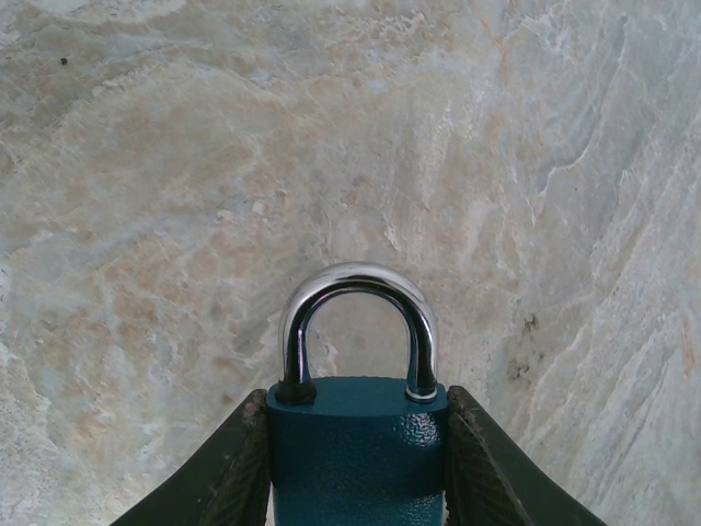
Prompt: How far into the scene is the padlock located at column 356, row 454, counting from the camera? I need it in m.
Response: Around 0.083 metres.

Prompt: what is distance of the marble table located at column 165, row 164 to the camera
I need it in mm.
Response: 181 millimetres or so.

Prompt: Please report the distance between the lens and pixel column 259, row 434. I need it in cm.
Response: I'd estimate 8.0 centimetres.

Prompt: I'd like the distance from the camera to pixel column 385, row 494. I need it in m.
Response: Approximately 0.086 metres.

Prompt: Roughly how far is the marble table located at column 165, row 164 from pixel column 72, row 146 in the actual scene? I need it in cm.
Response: Around 3.4 centimetres.

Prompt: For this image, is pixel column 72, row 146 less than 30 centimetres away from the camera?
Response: yes

